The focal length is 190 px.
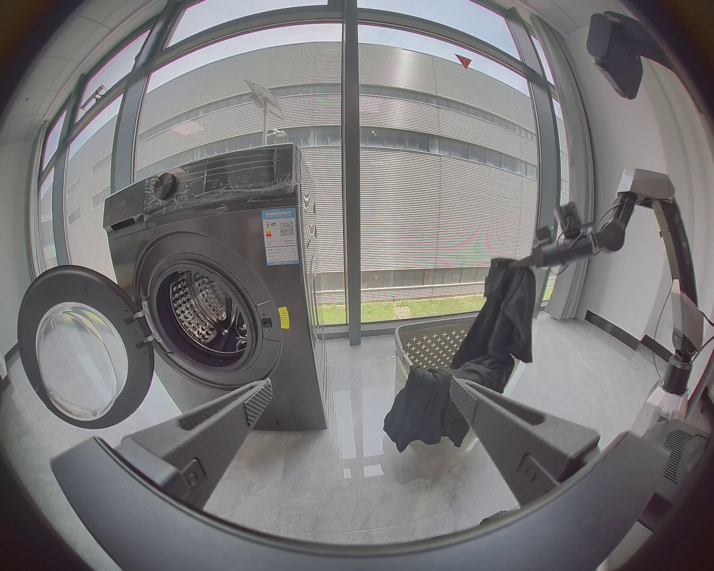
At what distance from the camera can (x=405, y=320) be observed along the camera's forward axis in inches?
48.50

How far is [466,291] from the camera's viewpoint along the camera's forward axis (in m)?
1.241

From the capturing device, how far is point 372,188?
0.945 m

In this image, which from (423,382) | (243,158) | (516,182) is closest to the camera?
(243,158)

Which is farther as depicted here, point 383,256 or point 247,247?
point 383,256

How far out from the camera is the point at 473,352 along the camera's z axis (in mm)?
496

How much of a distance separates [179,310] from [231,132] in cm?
94.1

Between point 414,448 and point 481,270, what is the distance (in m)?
1.164

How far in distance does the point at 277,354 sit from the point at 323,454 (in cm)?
38.9

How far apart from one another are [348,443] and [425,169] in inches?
51.07

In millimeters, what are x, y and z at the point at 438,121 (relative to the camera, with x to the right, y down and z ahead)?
(456, -913, 815)

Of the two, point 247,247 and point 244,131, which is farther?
point 244,131

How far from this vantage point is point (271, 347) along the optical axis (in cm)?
43.6

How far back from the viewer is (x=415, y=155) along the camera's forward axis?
0.897m

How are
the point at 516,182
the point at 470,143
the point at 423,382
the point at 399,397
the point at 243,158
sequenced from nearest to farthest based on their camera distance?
1. the point at 243,158
2. the point at 423,382
3. the point at 399,397
4. the point at 470,143
5. the point at 516,182

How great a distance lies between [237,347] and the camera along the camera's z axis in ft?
1.570

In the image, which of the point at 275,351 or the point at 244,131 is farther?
the point at 244,131

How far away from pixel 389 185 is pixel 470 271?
2.555 ft

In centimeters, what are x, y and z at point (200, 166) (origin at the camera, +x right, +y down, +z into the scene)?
(-31.3, -23.8, 28.1)

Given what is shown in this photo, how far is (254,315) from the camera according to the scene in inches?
16.00

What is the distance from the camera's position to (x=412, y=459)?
46.8cm

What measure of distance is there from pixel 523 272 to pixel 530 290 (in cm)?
4.4

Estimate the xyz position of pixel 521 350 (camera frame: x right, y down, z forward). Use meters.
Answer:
(0.405, 0.161, 0.372)
